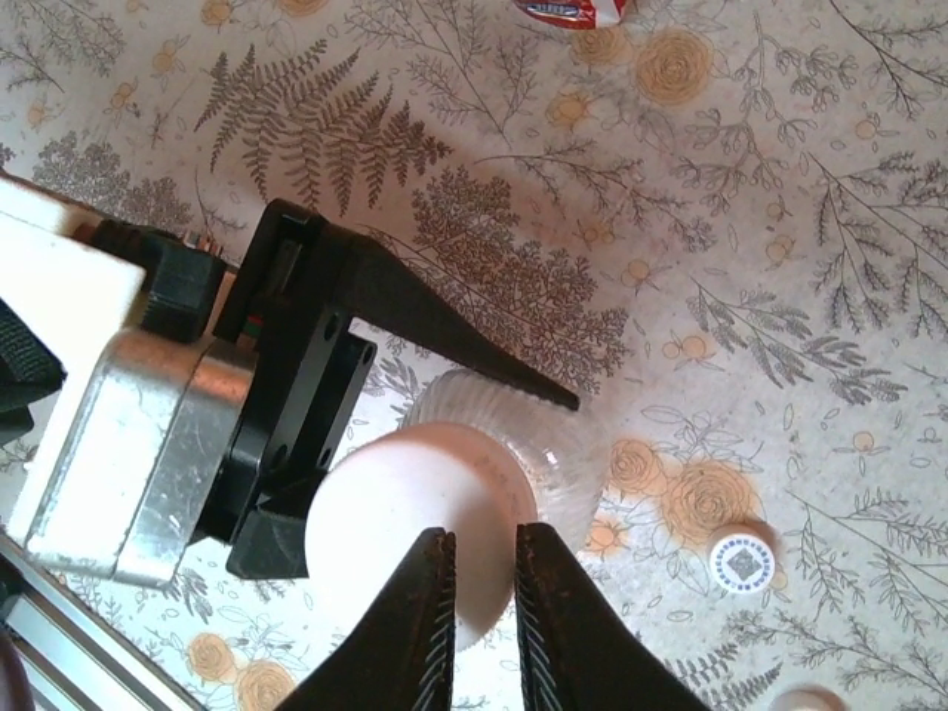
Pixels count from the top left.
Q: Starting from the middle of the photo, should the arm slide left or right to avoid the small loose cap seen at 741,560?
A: Left
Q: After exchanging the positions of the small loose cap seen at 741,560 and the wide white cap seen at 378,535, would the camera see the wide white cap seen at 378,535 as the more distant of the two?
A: Yes
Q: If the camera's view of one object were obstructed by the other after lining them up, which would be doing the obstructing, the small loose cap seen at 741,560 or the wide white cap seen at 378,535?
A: The wide white cap
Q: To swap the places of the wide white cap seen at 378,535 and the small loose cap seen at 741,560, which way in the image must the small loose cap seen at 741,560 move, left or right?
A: Left
